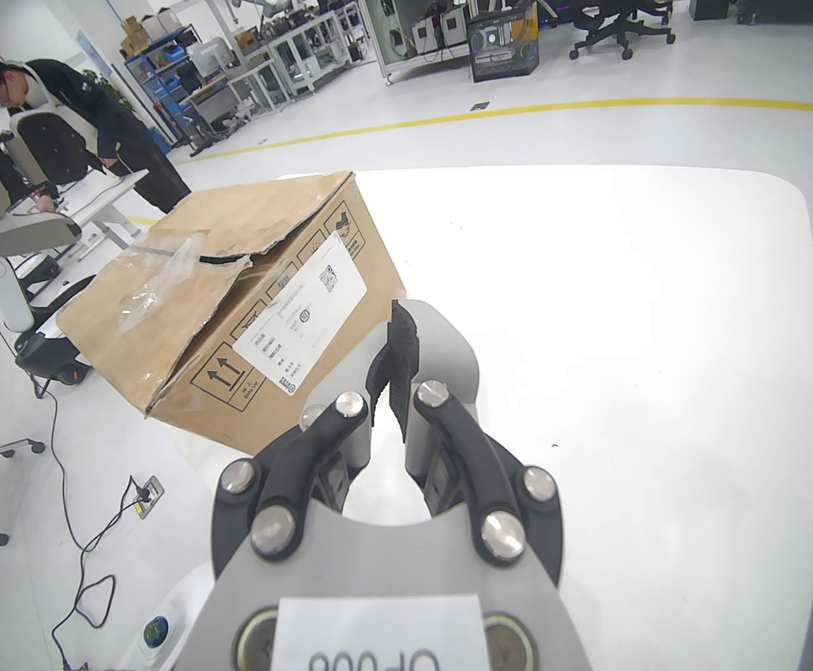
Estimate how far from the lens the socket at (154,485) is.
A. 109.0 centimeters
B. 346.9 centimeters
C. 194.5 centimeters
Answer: A
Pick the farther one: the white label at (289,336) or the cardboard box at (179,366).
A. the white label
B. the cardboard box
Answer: A
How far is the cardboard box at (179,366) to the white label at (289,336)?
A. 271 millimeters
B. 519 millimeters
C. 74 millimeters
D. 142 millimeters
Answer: C
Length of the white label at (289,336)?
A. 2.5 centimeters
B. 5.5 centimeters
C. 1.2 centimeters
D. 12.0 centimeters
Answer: D
